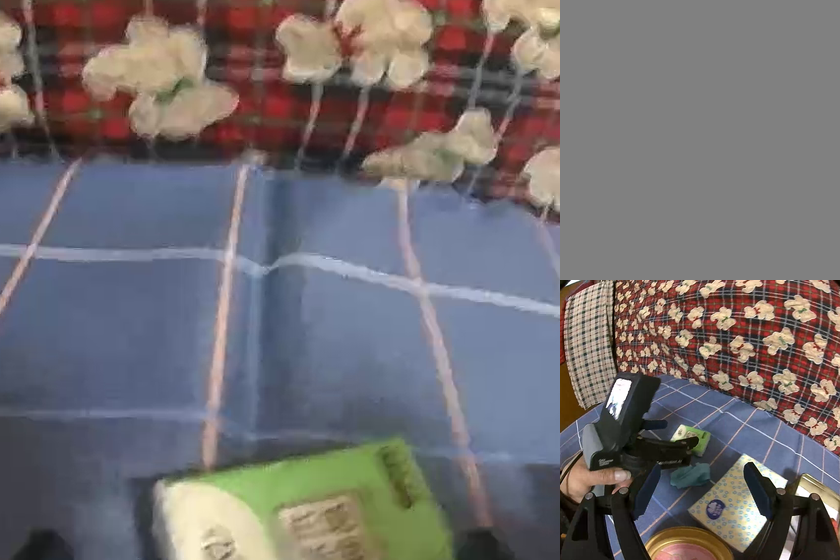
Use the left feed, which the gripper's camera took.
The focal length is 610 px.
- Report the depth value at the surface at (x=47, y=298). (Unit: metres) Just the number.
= 0.227
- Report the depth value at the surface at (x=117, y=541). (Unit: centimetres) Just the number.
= 14.6
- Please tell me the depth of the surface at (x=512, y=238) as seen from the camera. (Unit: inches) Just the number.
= 12.6
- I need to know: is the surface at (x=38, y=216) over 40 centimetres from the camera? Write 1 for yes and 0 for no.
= 0
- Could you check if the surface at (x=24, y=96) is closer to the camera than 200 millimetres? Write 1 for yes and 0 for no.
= 0
